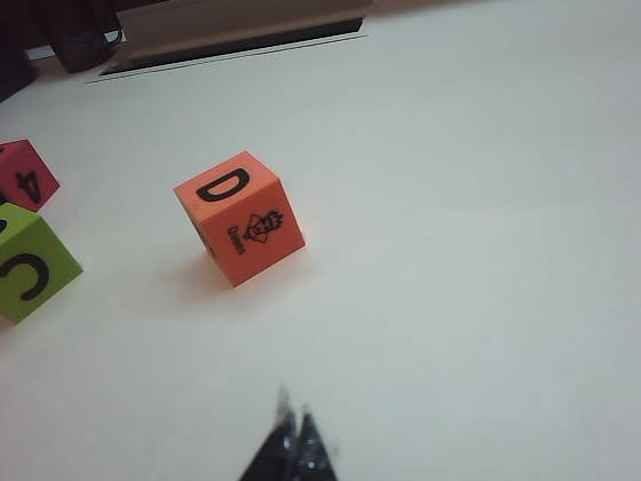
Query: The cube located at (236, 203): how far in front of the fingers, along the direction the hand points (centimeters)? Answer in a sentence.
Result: Ignoring sideways offset, the cube located at (236, 203) is ahead of the fingertips along the tool axis by 18.5 centimeters.
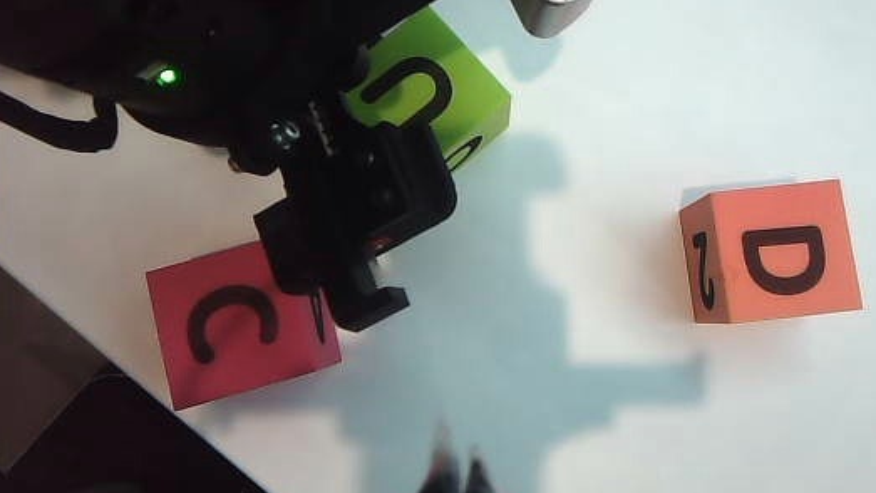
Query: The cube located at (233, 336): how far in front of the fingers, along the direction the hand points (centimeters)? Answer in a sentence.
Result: Ignoring sideways offset, the cube located at (233, 336) is ahead of the fingertips along the tool axis by 14.0 centimeters.
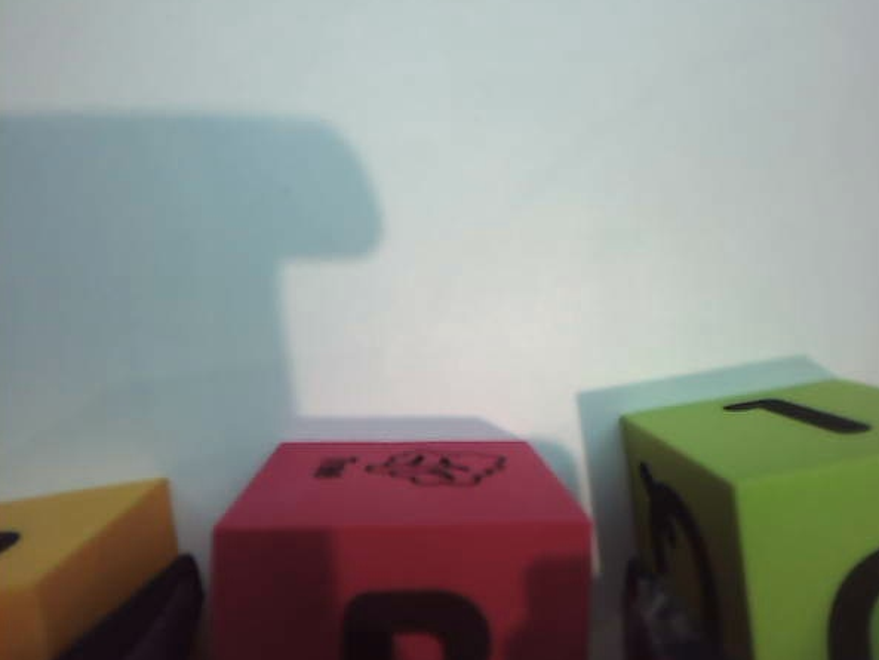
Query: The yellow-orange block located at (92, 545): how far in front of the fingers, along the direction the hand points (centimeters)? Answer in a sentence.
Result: Ignoring sideways offset, the yellow-orange block located at (92, 545) is ahead of the fingertips along the tool axis by 0.7 centimeters.
